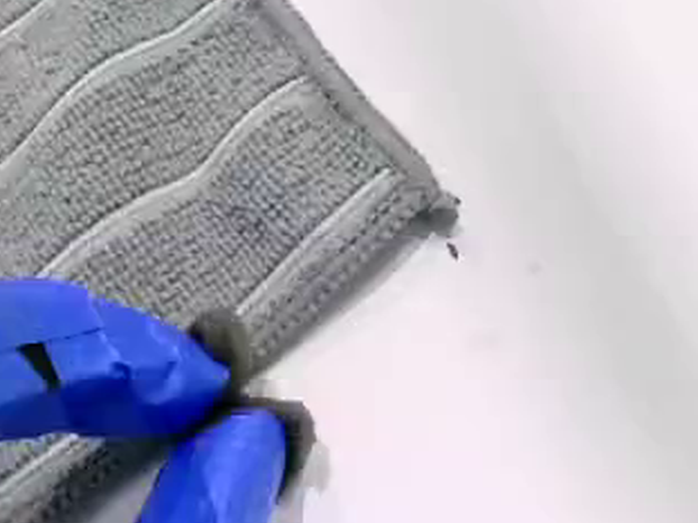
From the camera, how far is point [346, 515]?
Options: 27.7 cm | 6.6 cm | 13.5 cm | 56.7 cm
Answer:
13.5 cm
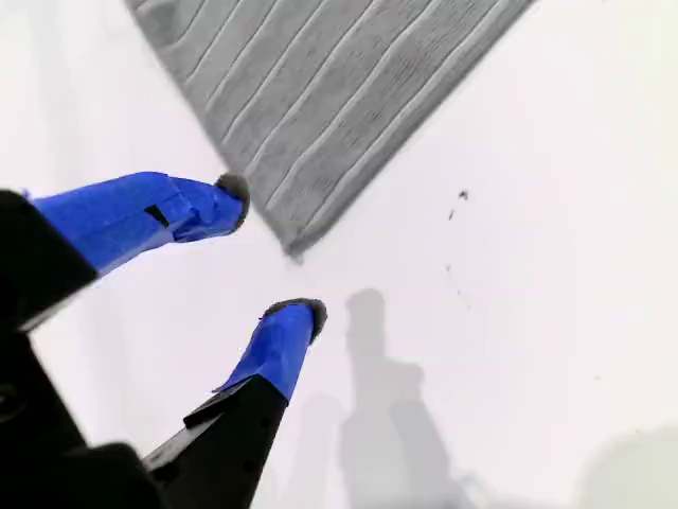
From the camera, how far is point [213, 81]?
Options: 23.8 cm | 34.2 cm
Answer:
23.8 cm
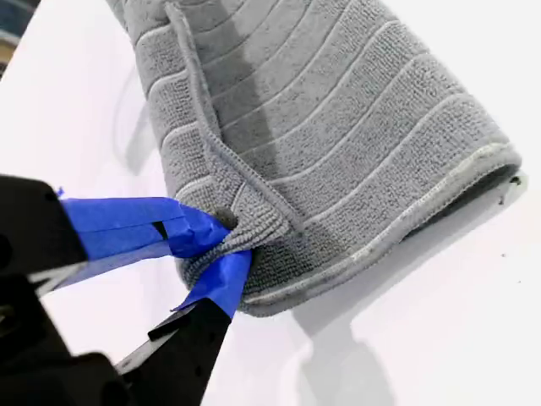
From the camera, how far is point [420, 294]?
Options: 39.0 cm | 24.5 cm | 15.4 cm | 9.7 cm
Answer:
15.4 cm
